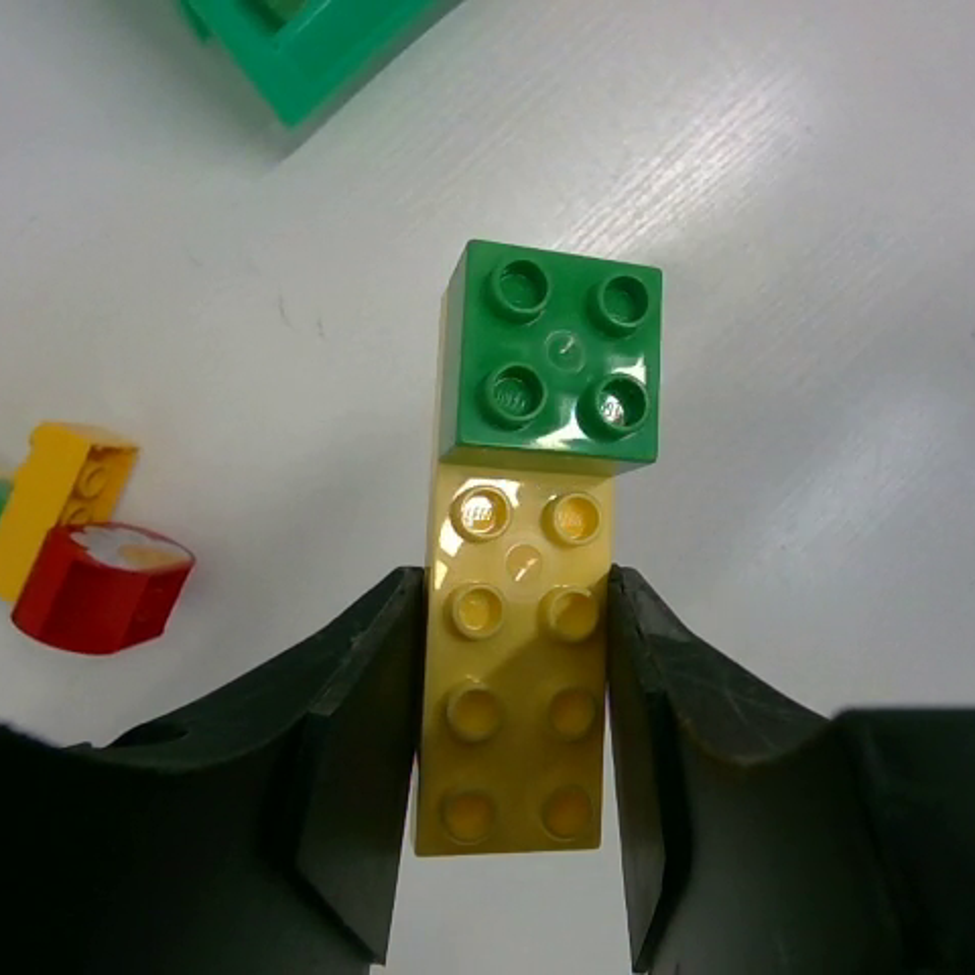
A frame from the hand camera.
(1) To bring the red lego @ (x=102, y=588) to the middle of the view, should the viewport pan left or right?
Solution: left
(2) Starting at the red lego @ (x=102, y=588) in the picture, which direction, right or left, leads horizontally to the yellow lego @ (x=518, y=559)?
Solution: right
